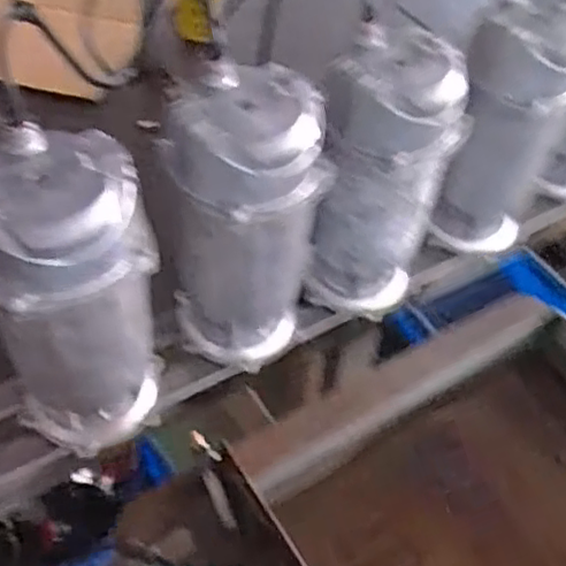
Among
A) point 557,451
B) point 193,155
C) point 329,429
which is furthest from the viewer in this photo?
point 557,451

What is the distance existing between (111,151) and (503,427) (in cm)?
55.4

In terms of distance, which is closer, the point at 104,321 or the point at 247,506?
the point at 104,321

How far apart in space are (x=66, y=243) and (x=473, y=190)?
536 mm

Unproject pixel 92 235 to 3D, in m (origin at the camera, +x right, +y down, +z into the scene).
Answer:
(-0.128, -0.032, 0.481)

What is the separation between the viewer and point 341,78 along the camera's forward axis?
59.0 centimetres

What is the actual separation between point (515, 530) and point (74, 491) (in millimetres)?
903

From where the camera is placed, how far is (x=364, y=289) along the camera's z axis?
814mm

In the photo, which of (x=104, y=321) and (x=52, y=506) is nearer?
(x=104, y=321)

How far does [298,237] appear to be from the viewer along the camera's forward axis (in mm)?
642

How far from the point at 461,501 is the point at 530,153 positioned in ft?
1.348

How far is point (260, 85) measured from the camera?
0.577 m

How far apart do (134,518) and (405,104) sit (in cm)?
44.5

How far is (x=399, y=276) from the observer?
0.836m

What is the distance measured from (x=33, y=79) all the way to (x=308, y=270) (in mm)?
558

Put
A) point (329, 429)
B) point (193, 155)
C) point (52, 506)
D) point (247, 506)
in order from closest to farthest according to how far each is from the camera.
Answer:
point (193, 155)
point (247, 506)
point (329, 429)
point (52, 506)

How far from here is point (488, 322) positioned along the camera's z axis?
0.805m

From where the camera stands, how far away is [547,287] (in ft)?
5.208

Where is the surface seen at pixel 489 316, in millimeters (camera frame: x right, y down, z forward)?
(234, 38, 806)

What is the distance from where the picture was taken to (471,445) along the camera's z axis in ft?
2.724

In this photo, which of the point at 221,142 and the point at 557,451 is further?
the point at 557,451

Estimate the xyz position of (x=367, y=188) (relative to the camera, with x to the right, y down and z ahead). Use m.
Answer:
(0.080, -0.090, 0.675)

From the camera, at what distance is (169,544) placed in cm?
62.1
